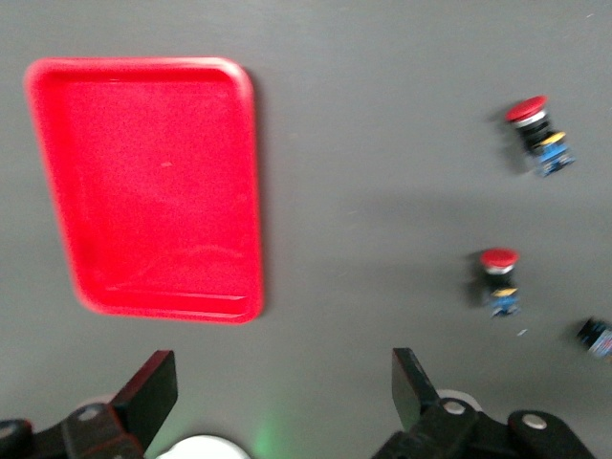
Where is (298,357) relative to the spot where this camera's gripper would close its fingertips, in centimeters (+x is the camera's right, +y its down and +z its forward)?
(-0.5, 12.1, 38.4)

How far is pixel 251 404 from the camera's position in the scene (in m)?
0.591

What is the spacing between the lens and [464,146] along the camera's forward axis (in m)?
0.421

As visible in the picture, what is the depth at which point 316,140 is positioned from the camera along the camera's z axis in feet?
1.435

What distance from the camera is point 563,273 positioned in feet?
1.497

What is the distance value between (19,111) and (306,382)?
0.539 metres

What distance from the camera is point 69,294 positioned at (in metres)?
0.560

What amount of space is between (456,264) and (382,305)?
11.1 centimetres

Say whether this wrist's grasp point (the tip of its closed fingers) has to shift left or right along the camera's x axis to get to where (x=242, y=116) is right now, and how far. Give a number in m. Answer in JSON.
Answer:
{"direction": "left", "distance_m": 0.064}

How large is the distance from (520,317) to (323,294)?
261mm

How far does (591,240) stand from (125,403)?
1.683ft

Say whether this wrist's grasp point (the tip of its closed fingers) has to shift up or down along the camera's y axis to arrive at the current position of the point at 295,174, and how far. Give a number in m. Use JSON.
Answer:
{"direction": "up", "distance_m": 0.135}

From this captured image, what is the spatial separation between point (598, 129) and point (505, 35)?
0.145 metres

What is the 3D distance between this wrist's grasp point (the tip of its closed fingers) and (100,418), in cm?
7.8

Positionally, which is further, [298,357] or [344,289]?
[298,357]

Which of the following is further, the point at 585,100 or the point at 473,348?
the point at 473,348

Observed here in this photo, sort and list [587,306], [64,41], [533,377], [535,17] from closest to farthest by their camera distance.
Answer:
[535,17], [64,41], [587,306], [533,377]

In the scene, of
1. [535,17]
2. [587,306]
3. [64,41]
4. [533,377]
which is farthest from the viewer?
[533,377]

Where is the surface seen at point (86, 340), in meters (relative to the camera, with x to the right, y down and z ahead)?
(-0.356, 0.172, 0.588)

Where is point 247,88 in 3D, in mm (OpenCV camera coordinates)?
(-68, -159, 404)

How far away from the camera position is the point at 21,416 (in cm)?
66.7

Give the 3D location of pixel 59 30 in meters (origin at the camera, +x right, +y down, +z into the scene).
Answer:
(-0.292, -0.238, 0.431)

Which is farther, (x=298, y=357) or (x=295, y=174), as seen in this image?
(x=298, y=357)

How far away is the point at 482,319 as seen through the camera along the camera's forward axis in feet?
1.614

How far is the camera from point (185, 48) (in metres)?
0.420

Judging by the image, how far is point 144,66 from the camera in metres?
0.413

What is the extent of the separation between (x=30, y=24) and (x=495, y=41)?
1.725 ft
